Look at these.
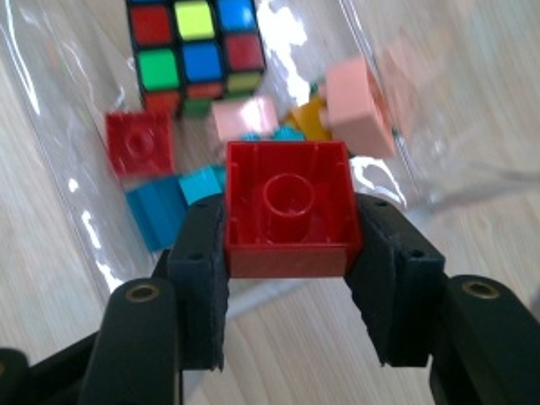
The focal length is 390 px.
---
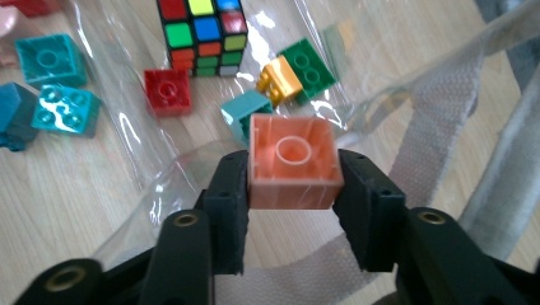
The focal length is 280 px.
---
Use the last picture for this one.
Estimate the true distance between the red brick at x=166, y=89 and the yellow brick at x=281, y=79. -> They're about 8.8 cm apart.
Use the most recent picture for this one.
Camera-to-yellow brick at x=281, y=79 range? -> Looks like 21.8 cm.
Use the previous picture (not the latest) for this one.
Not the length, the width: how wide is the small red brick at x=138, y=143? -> My estimate is 3.1 cm.
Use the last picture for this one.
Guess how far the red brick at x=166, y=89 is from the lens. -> Approximately 20.9 cm.
